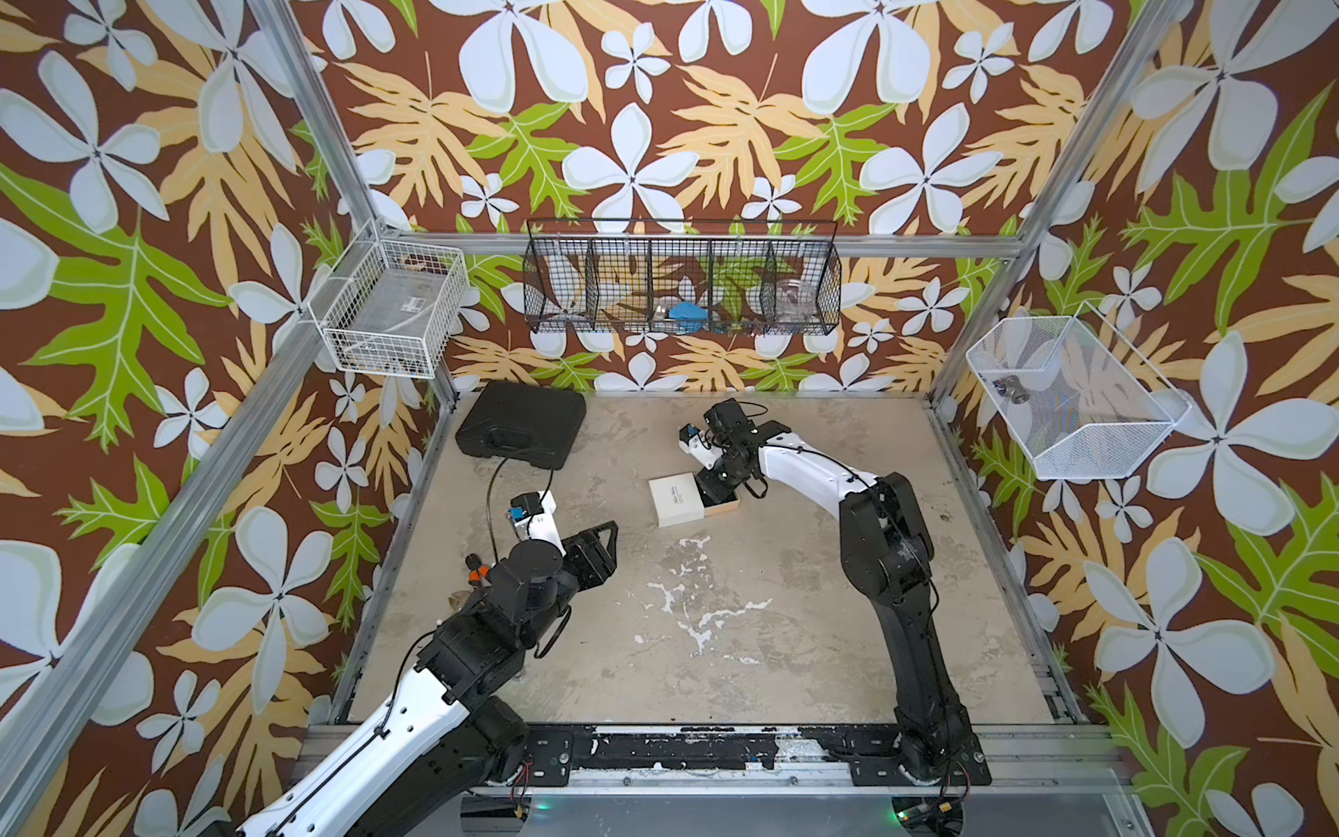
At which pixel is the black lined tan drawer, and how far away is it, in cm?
(729, 501), 100.8 cm
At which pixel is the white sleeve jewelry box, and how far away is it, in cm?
(676, 498), 100.7 cm
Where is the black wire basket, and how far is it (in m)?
(618, 275), 0.996 m
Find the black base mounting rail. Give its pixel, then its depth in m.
(872, 756), 0.757 m
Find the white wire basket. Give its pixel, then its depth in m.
(390, 305), 0.868 m
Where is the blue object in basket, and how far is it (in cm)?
(689, 316), 95.6 cm
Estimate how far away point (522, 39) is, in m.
0.722
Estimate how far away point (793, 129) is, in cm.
80.6
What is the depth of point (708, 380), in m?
1.243
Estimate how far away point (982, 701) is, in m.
0.810
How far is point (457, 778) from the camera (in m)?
0.599
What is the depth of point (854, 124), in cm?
80.2
